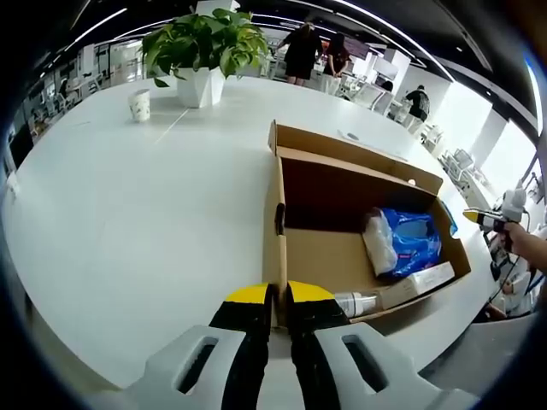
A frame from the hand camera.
Point [277, 194] nearer to the lens than point [258, 215]?
Answer: yes
Which is nearer to the camera, would you say: point [196, 272] or point [269, 64]?
Answer: point [196, 272]
How far off is point [140, 159] from whoever took this picture in inches? Round it.
Answer: 10 inches
